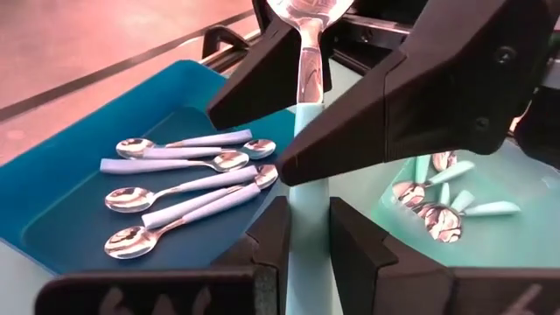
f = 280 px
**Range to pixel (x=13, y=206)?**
Approximately 23.2 cm.

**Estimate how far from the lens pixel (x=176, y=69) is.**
Approximately 34.7 cm.

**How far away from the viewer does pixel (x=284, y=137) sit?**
Approximately 36.1 cm.

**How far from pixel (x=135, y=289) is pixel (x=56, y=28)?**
Approximately 239.6 cm.

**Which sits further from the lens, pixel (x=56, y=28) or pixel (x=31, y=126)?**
Pixel (x=56, y=28).

